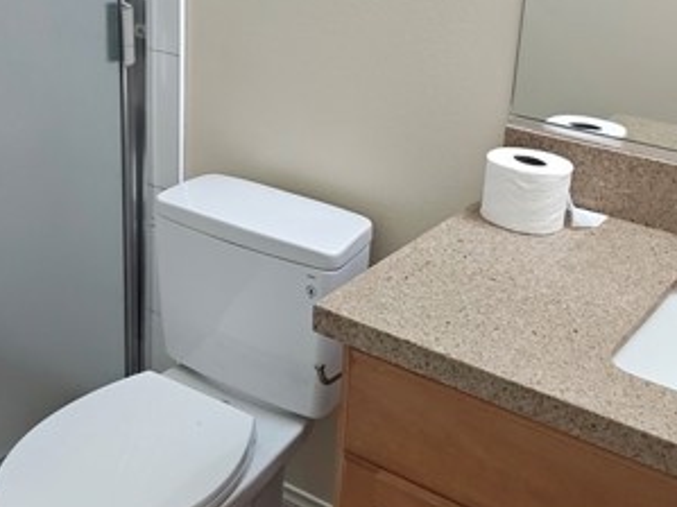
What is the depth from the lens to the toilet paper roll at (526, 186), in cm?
159.4
